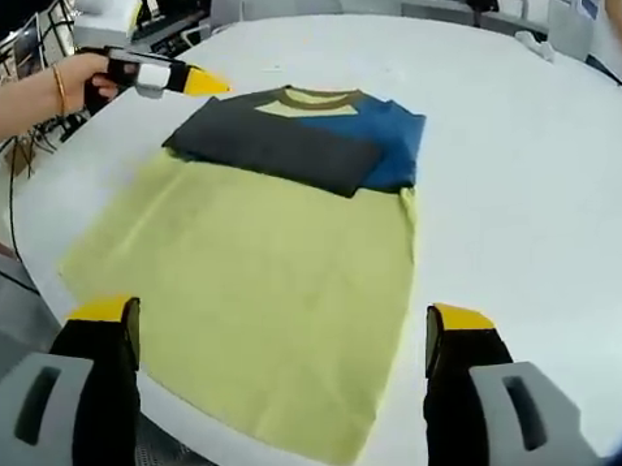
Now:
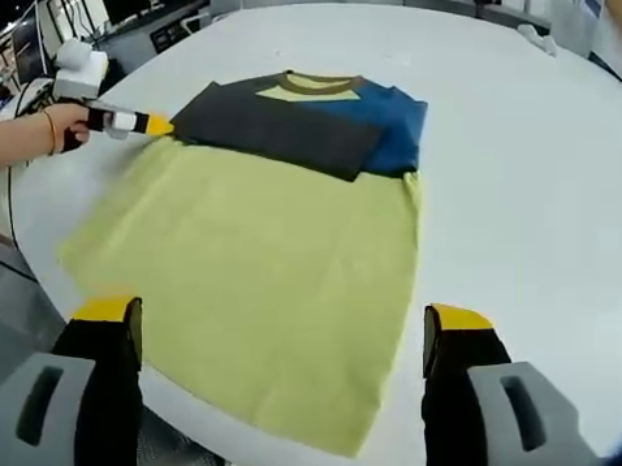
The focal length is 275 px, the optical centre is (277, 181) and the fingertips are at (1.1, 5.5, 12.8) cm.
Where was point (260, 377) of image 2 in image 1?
[259, 388]
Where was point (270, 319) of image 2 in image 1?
[268, 333]
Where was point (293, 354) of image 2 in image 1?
[291, 368]
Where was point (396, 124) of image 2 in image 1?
[393, 139]
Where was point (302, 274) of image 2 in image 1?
[300, 289]
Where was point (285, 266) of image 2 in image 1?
[284, 281]
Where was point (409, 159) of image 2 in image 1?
[406, 174]
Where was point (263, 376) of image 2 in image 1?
[262, 388]
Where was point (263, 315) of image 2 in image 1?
[262, 329]
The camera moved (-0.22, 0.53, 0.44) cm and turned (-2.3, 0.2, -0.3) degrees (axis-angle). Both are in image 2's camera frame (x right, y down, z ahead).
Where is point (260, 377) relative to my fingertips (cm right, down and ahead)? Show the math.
Match in image 1: (259, 388)
Lens distortion: too large to triangulate
Depth ≈ 15.3 cm
Right of the camera ≈ -1.1 cm
Down from the camera ≈ 13.4 cm
From the fingertips = (right, down, depth) − fingertips = (-1.1, 13.4, 15.3) − (1.1, 5.5, 12.8) = (-2.2, 7.9, 2.5) cm
Between the fingers? no
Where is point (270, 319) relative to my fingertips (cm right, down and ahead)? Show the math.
Match in image 1: (268, 333)
Lens distortion: too large to triangulate
Depth ≈ 18.4 cm
Right of the camera ≈ -0.5 cm
Down from the camera ≈ 10.2 cm
From the fingertips = (right, down, depth) − fingertips = (-0.5, 10.2, 18.4) − (1.1, 5.5, 12.8) = (-1.6, 4.7, 5.6) cm
Between the fingers? no
